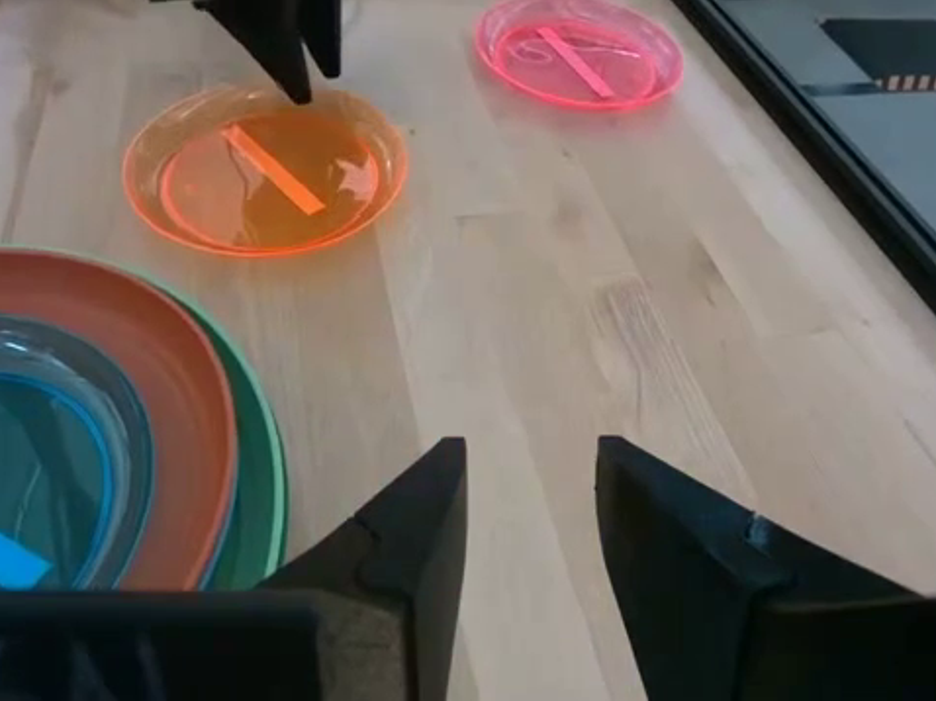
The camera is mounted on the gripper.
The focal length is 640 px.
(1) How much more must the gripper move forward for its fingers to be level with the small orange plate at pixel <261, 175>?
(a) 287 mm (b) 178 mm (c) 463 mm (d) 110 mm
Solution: a
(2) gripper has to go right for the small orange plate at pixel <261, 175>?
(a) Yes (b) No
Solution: b
